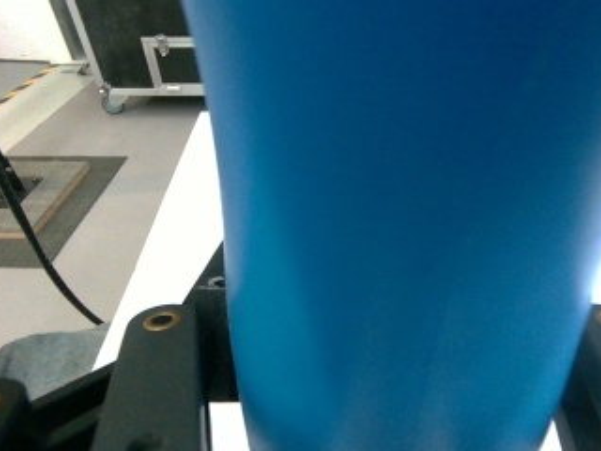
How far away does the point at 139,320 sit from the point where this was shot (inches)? 3.0in.
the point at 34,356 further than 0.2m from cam Yes.
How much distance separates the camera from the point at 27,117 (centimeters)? 199.6cm.
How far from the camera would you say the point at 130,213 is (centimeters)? 140.7cm.
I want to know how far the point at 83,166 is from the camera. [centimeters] 162.9cm.
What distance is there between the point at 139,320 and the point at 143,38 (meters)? 1.946m.
